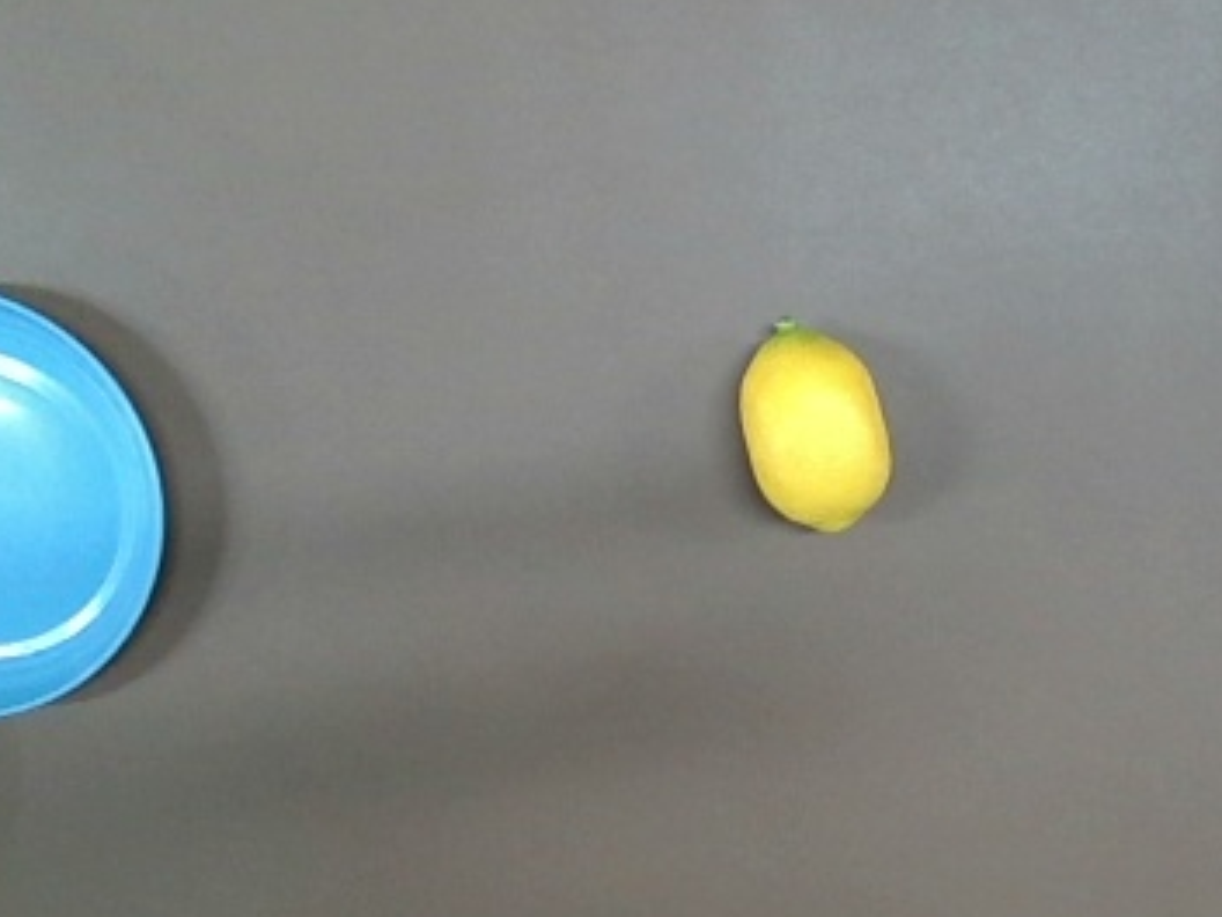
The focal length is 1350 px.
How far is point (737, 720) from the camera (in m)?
0.633
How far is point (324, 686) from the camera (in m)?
0.634
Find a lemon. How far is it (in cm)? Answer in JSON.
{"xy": [810, 415], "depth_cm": 55.6}
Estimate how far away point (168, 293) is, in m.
0.607
